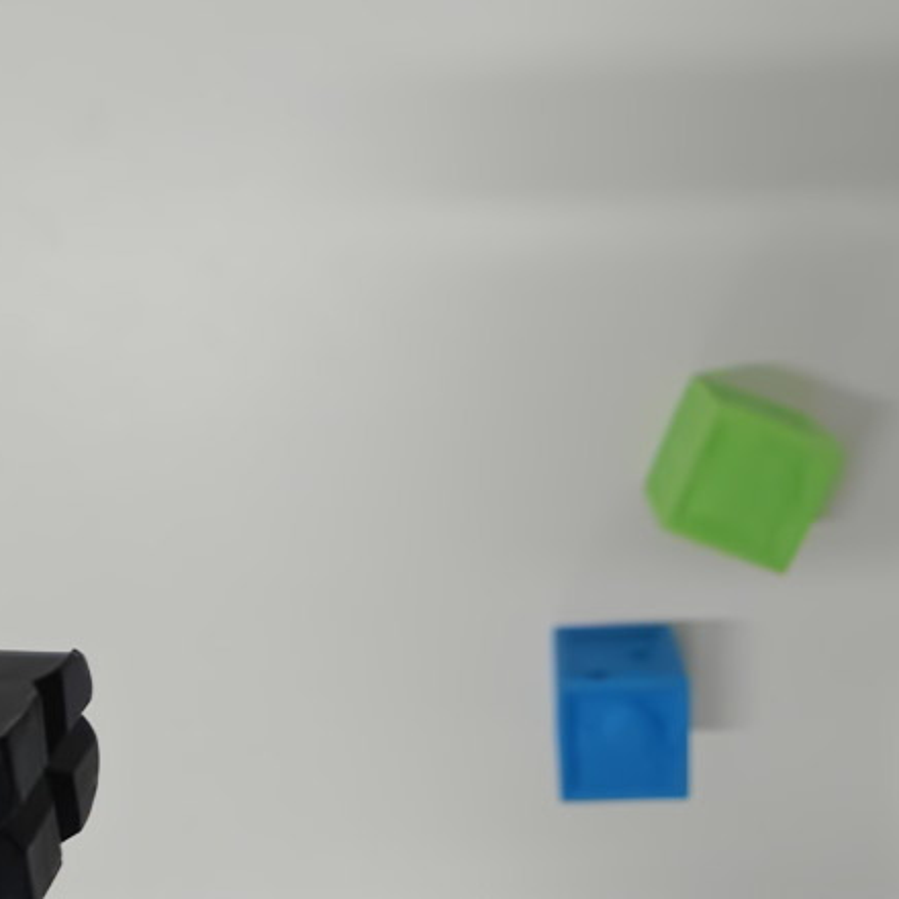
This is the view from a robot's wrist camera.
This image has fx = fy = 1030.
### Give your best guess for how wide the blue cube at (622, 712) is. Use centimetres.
Approx. 5.5 centimetres.

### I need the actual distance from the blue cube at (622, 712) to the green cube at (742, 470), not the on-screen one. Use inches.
Approx. 4.4 inches.

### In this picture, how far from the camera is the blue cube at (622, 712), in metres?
Approx. 0.427 metres.

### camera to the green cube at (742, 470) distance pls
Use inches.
Approx. 15.9 inches.

